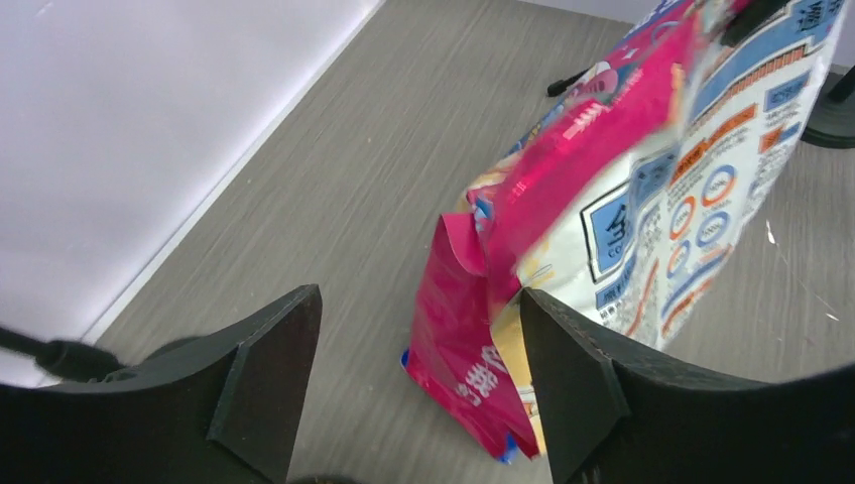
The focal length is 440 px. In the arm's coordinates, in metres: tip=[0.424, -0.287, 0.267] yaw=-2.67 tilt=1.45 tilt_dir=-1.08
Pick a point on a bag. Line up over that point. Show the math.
Bag: pixel (601, 219)
Where the gripper would land: (455, 429)
Gap right in the image ≈ 0.062 m
Gap up in the image ≈ 0.019 m
Image right, in the arm's axes = (cos(yaw), sin(yaw)) = (cos(-2.67), sin(-2.67)) = (-0.891, -0.454)
Image up, in the arm's axes = (-sin(yaw), cos(yaw)) = (0.454, -0.891)
Move = gap right · image right + gap up · image up = 0.062 · (-0.891, -0.454) + 0.019 · (0.454, -0.891) = (-0.047, -0.045) m
Goal = tip + move = (0.424, -0.287) + (-0.047, -0.045) = (0.377, -0.332) m
Distance to move = √((-0.047)² + (-0.045)²) = 0.065 m
Lined up already (within 0.02 m)? 0.065 ≥ 0.02, so no
